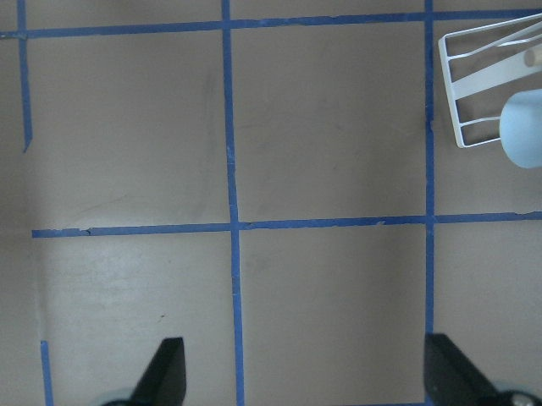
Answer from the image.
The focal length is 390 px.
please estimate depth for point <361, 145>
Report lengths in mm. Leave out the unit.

473

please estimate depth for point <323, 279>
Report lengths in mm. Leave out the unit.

487

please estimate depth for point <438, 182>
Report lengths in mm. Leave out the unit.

475

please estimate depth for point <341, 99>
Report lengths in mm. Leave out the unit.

468

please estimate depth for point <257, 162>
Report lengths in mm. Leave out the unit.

476

